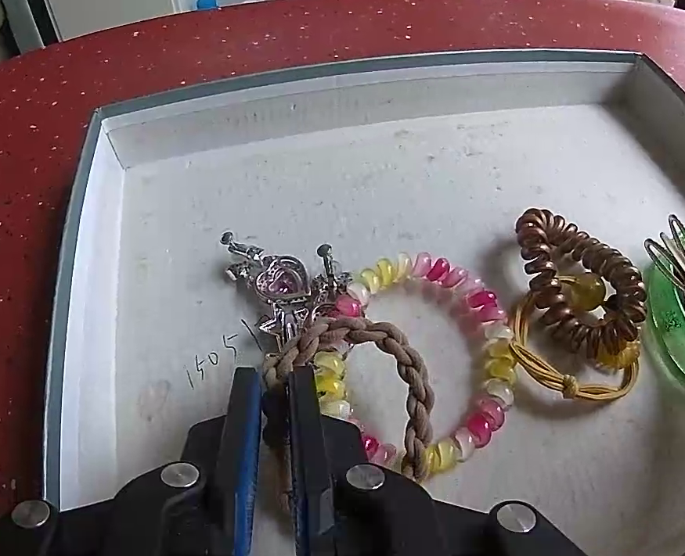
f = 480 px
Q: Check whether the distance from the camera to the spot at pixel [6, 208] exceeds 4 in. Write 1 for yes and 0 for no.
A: 1
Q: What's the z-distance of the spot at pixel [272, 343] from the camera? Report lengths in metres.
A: Roughly 0.151 m from the viewpoint.
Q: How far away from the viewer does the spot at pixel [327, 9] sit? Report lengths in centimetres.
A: Approximately 30.0 cm.
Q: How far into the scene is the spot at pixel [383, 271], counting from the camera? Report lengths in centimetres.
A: 15.3 cm.
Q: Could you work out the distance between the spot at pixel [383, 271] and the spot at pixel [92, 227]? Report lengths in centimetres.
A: It comes to 10.2 cm.
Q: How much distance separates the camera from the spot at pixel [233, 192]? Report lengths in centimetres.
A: It's about 18.9 cm away.
